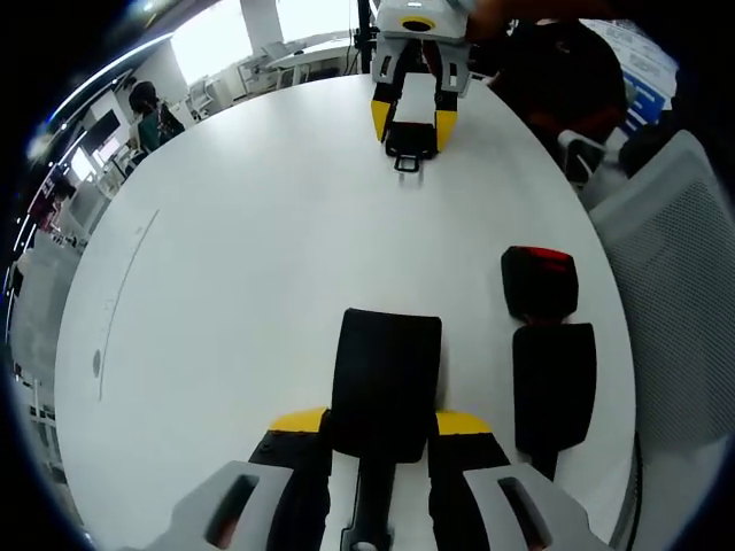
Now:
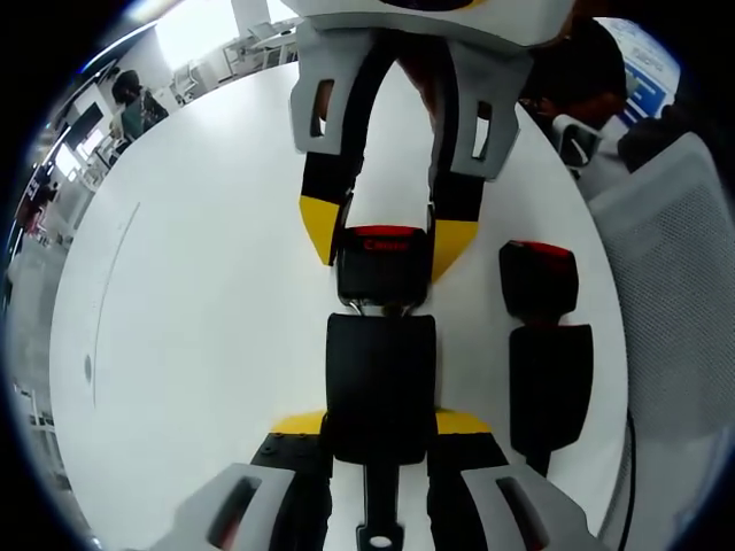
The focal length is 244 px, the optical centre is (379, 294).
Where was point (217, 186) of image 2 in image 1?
[233, 196]
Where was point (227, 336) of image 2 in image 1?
[237, 336]
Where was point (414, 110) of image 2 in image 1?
hidden
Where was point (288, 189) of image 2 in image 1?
[301, 201]
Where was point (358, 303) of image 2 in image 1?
moved
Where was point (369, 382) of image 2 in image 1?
[372, 375]
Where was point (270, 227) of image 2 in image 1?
[283, 235]
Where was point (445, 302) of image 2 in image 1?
[448, 306]
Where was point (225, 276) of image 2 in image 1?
[238, 279]
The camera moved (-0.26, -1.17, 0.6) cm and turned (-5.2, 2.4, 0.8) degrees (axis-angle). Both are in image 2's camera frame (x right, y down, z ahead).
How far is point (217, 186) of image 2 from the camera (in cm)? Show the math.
Match in image 1: (233, 196)
Lens distortion: too large to triangulate
Depth by eye ≈ 19.1 cm
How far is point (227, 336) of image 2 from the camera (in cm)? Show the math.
Match in image 1: (237, 336)
Lens distortion: too large to triangulate
Depth by eye ≈ 14.0 cm
